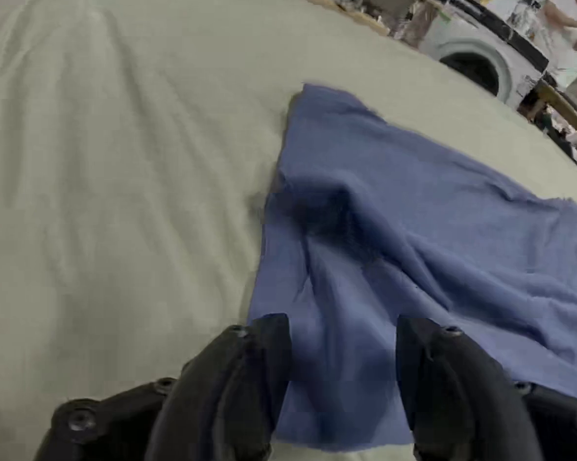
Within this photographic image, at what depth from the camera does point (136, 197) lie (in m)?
0.141

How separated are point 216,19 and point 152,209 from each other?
318mm

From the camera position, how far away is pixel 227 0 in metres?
0.370

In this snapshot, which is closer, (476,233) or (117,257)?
(117,257)

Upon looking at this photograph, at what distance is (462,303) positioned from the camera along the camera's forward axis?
6.00 inches

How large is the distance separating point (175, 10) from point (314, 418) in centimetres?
45.2

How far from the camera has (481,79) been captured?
90.9 centimetres

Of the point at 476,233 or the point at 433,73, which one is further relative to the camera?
the point at 433,73

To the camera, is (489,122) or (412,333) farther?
(489,122)

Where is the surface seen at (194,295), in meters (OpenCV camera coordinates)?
(-0.044, 0.031, 0.126)

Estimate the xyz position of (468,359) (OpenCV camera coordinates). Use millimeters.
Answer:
(49, 39, 64)

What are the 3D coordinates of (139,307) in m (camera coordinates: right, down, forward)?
(-0.068, 0.036, 0.115)

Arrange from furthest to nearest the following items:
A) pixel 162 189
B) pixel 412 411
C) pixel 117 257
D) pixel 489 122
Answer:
pixel 489 122
pixel 162 189
pixel 117 257
pixel 412 411

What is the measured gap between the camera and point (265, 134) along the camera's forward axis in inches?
7.81

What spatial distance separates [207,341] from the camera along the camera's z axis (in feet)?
0.383

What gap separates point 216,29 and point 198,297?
0.322 meters

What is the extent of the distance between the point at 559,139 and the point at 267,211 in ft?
15.456

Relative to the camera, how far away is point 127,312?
112mm

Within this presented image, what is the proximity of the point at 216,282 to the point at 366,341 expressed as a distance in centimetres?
7.5

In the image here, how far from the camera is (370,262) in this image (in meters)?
0.161

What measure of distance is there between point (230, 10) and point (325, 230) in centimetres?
40.0

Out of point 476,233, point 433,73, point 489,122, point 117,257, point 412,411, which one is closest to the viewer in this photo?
point 412,411

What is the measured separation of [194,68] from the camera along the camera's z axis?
0.723 ft
